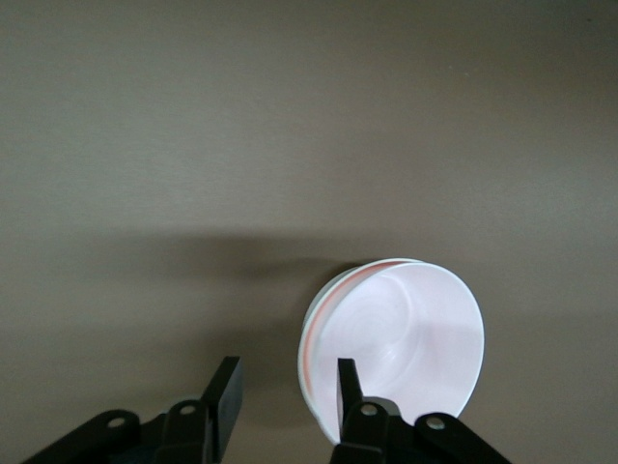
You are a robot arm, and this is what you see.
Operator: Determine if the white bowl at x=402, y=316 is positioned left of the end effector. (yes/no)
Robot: No.
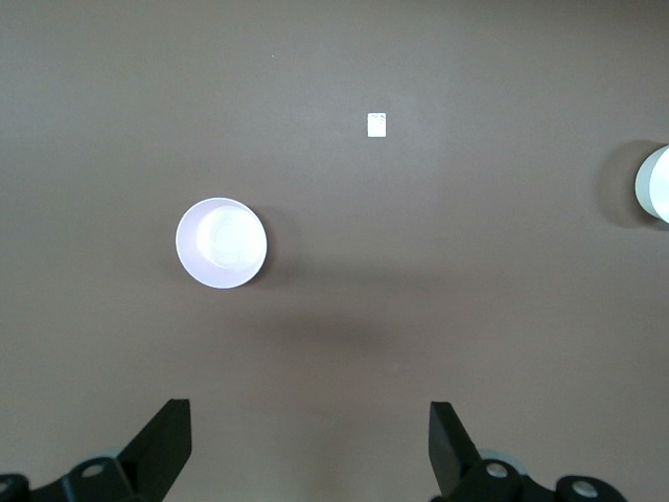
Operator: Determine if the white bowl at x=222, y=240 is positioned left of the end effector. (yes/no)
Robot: Yes.
